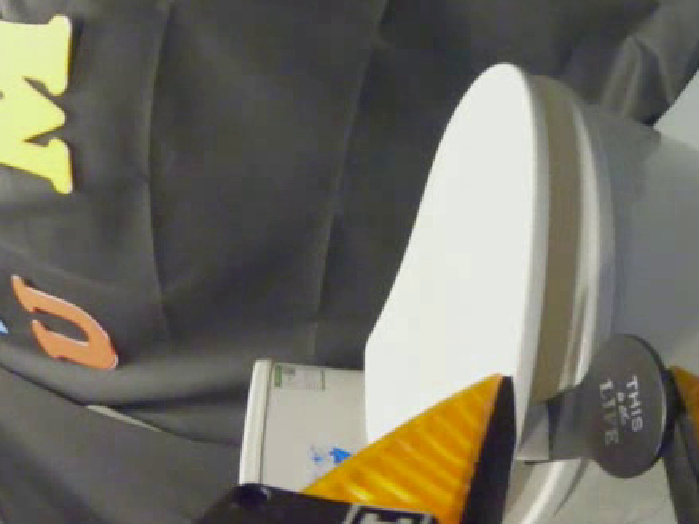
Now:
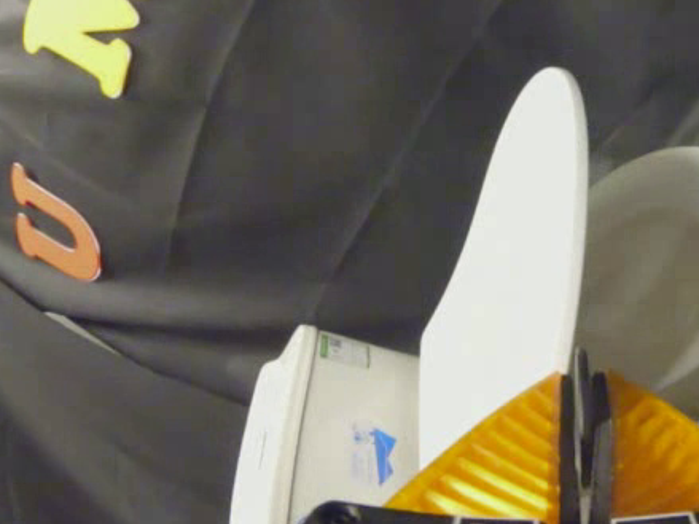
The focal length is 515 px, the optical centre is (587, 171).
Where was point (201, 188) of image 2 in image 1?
[172, 257]
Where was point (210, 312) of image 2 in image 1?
[224, 373]
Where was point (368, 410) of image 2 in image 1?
[327, 430]
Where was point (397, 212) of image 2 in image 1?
[356, 236]
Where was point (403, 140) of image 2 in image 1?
[336, 164]
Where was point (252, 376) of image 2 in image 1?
hidden
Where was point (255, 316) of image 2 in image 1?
hidden
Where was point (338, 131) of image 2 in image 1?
[272, 170]
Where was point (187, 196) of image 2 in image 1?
[163, 268]
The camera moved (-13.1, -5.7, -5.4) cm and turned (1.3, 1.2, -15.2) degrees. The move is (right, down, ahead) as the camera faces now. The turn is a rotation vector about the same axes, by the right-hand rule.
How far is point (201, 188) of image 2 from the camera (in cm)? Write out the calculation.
In image 1: (172, 257)
Lens distortion: too large to triangulate
Estimated depth ≈ 86.4 cm
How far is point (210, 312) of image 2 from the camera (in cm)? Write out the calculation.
In image 1: (224, 373)
Lens distortion: too large to triangulate
Estimated depth ≈ 101.0 cm
